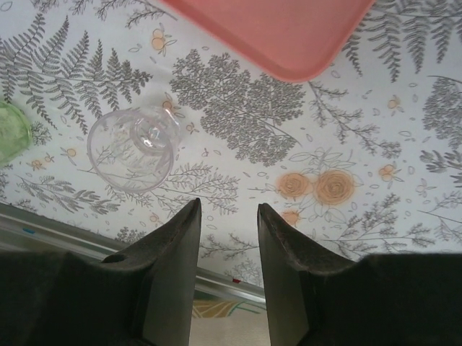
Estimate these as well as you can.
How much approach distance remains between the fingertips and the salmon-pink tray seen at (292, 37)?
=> 15.2 centimeters
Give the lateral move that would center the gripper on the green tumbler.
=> 20.0 centimeters left
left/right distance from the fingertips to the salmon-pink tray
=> 5.0 centimeters right
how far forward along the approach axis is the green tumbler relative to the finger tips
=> 11.8 centimeters
